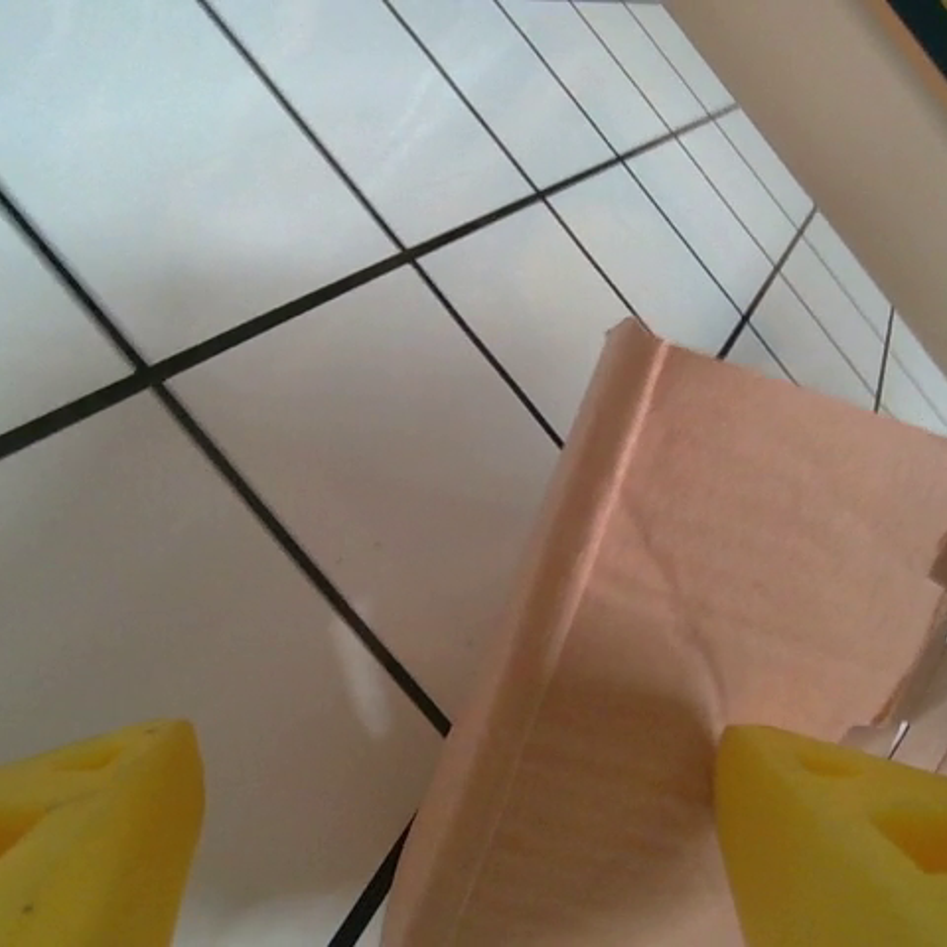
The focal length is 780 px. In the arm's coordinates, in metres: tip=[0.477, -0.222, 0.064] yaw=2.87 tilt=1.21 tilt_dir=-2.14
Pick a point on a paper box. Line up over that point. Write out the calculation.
Paper box: at (707, 594)
Where the gripper would land: (259, 841)
Offset right in the image ≈ 0.023 m
Offset up in the image ≈ 0.020 m
Image right, in the arm's axes = (cos(yaw), sin(yaw)) = (cos(2.87), sin(2.87)) = (-0.963, 0.268)
Image up, in the arm's axes = (-sin(yaw), cos(yaw)) = (-0.268, -0.963)
Move = offset right · image right + offset up · image up = 0.023 · (-0.963, 0.268) + 0.020 · (-0.268, -0.963) = (-0.028, -0.013) m
Target = tip + move = (0.477, -0.222) + (-0.028, -0.013) = (0.449, -0.235) m
Length of the move = √((-0.028)² + (-0.013)²) = 0.031 m
Lined up already (within 0.02 m)? 0.031 ≥ 0.02, so no
